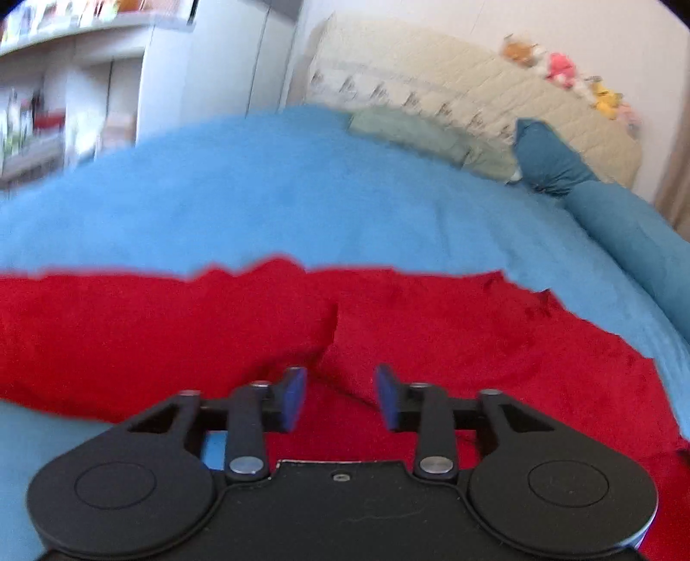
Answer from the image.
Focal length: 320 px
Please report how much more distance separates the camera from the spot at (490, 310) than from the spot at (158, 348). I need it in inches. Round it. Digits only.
5
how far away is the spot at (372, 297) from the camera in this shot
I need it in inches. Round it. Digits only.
10
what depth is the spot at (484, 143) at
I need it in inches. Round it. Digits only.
38
